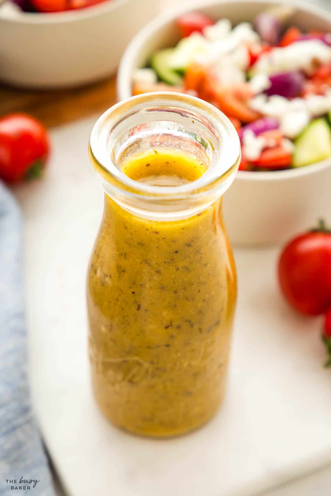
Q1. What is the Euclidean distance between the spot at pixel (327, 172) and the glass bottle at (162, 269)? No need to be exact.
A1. Approx. 168 millimeters

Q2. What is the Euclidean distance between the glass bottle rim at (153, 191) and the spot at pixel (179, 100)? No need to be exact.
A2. Approx. 53 millimeters

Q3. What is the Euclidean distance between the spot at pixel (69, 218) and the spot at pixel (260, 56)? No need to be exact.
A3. Approx. 162 millimeters

